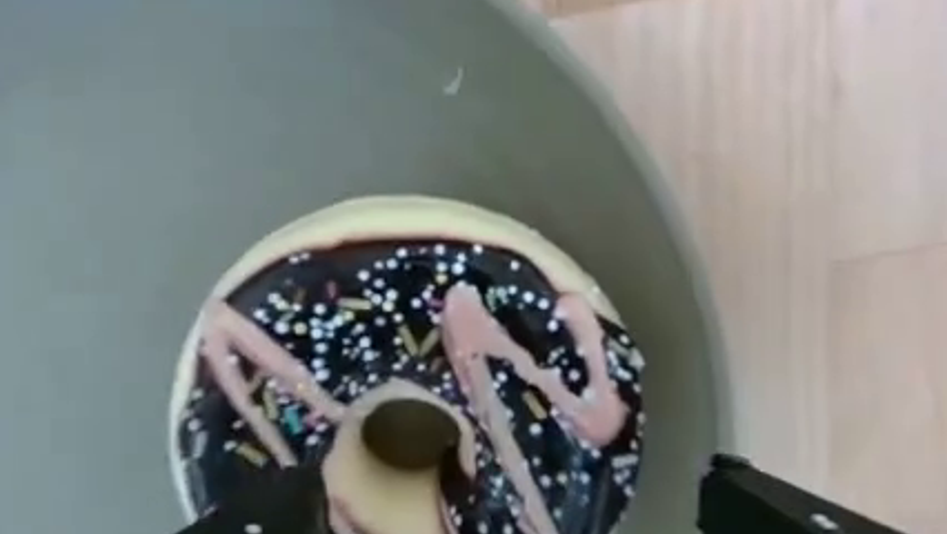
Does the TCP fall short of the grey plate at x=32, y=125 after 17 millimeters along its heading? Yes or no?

yes

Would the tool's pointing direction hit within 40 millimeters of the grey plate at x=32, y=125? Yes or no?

no

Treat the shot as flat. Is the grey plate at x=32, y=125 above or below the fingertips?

above

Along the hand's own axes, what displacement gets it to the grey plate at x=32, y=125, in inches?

3.3 left, 2.0 up, 1.4 forward

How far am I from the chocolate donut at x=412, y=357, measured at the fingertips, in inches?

1.0

